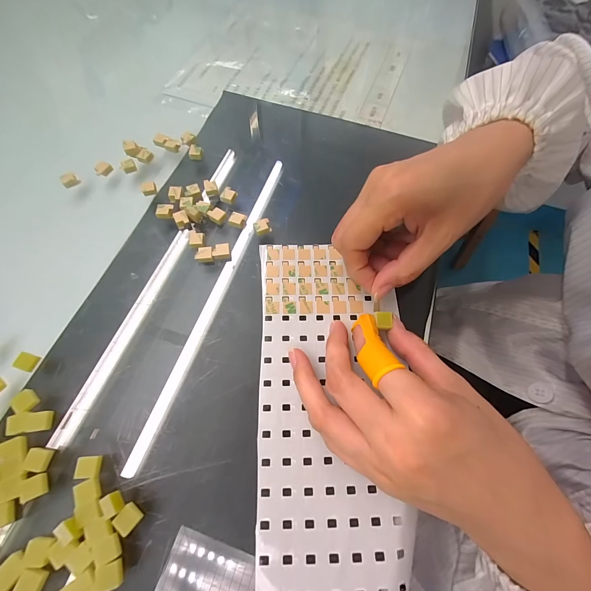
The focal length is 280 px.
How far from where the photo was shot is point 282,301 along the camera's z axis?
0.20 m

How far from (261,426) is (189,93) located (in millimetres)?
331

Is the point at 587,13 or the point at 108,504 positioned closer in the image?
the point at 108,504

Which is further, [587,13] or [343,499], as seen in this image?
[587,13]

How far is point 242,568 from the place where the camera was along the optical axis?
1.92 meters

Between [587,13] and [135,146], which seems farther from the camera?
[587,13]

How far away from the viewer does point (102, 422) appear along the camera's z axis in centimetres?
80.6

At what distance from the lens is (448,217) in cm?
16.2

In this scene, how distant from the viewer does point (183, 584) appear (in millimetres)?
1805

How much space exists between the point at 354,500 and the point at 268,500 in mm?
48

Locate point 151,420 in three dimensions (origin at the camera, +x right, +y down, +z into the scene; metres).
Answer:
(-0.380, 0.329, 0.743)

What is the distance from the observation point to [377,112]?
292 mm

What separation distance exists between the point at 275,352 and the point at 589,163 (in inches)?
12.36

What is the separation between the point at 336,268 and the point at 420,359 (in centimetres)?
8.5

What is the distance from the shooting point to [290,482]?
0.519 ft

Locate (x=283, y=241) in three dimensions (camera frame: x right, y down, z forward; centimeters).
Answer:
(-4.8, -21.9, 115.0)

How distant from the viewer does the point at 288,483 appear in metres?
0.16

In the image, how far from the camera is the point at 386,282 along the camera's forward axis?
7.06 inches

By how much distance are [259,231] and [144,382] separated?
33.98 inches

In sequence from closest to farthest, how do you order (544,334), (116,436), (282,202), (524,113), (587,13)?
(524,113)
(544,334)
(587,13)
(116,436)
(282,202)

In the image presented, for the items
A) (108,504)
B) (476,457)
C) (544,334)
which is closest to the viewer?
(476,457)

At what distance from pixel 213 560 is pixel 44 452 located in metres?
2.41

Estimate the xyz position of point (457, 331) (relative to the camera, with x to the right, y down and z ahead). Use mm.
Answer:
(203, 45, 354)
